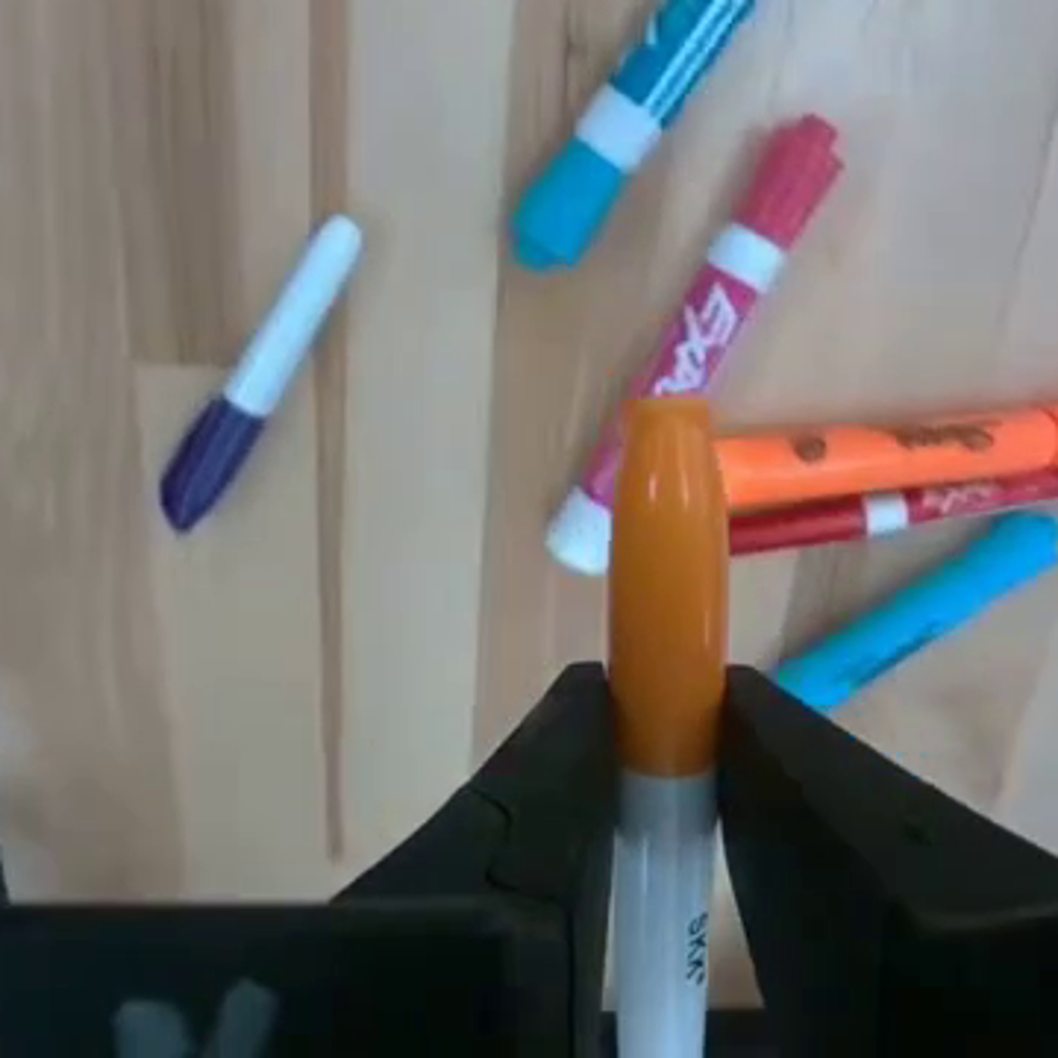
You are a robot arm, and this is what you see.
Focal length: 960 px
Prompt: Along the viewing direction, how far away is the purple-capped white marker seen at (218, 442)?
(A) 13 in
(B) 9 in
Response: B

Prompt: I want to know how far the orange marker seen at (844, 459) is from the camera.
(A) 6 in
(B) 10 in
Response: B

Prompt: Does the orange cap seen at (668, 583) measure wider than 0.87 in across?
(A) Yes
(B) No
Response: B

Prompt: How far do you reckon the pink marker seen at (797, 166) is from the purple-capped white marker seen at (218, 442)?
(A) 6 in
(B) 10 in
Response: A

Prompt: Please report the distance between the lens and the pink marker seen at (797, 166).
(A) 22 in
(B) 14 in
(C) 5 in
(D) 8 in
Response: D

